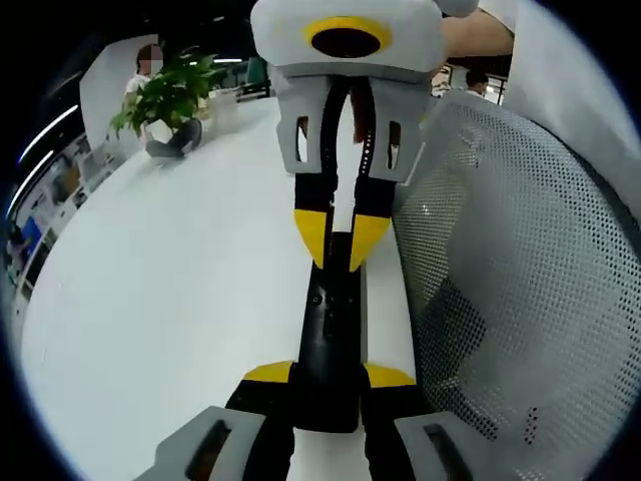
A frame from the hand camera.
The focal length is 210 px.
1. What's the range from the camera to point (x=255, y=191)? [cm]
26.0 cm
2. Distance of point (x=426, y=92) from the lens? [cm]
7.9 cm
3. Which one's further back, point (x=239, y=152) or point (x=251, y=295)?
point (x=239, y=152)
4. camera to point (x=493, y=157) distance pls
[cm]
12.9 cm
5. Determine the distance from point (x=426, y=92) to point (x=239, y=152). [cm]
39.4 cm
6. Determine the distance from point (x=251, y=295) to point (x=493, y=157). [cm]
24.0 cm
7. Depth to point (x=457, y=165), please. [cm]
17.1 cm
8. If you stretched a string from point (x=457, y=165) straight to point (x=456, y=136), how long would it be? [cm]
3.5 cm
